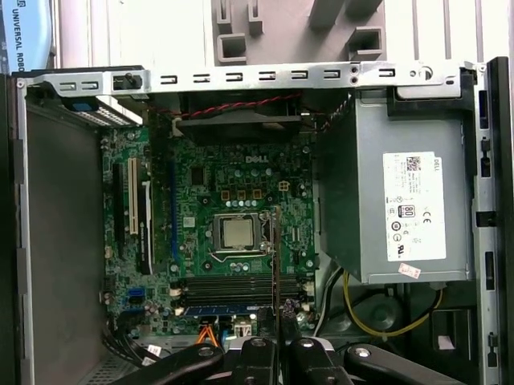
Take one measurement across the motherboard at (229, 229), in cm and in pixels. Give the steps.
True size ~ 24.2 cm
Edge pixels: (105, 231), (314, 229)
Apparent size = sqrt((314 - 105)**2 + (231 - 229)**2) = 209 px
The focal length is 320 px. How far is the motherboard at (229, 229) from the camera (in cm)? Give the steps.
Depth = focal length * true size / apparent size = 320 * 24.2 / 209 = 37.1 cm
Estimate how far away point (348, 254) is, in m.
0.259
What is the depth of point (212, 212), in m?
0.368
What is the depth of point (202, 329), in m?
0.355
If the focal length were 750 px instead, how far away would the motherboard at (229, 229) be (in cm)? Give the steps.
Depth = focal length * true size / apparent size = 750 * 24.2 / 209 = 86.8 cm
